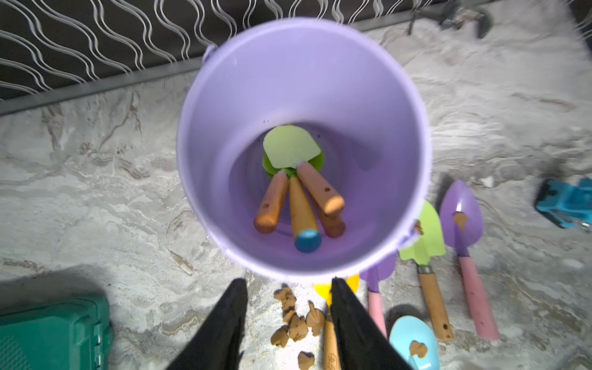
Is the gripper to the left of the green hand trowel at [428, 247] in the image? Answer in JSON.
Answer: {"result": true}
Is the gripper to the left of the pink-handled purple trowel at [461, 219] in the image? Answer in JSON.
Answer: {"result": true}
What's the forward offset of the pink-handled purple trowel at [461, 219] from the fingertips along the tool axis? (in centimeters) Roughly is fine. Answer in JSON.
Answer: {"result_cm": 21}
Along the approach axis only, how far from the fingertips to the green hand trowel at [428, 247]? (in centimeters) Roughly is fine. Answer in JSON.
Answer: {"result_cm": 18}
